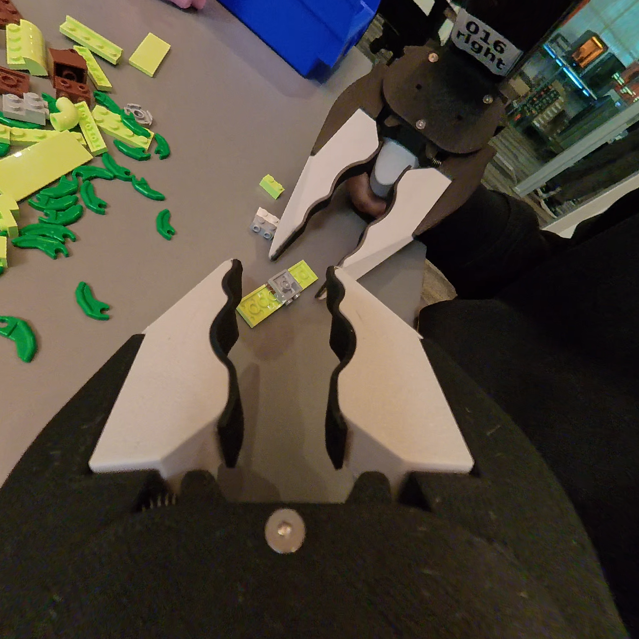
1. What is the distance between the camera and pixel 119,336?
About 13.8 centimeters.
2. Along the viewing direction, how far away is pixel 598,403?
About 19.7 centimeters.
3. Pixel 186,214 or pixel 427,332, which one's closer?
Pixel 186,214.
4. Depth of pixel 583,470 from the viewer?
About 18.2 centimeters.
